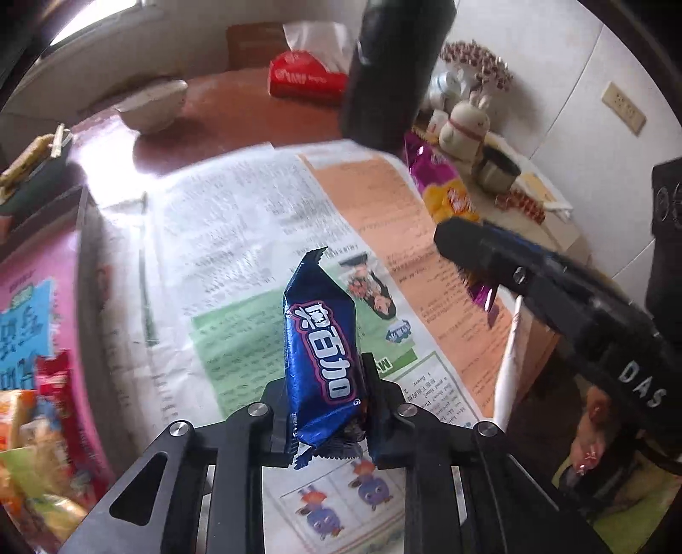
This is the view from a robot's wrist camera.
what is distance between the spot at pixel (326, 66) and the spot at pixel (356, 396)
I need it in m. Number only.
Answer:
0.462
Which is the closer of the two, the spot at pixel (356, 396) or the spot at pixel (403, 308)?
Answer:
spot at pixel (356, 396)
Let me know the depth of the spot at pixel (139, 254). I need it in m. Number only.
Answer:
0.164
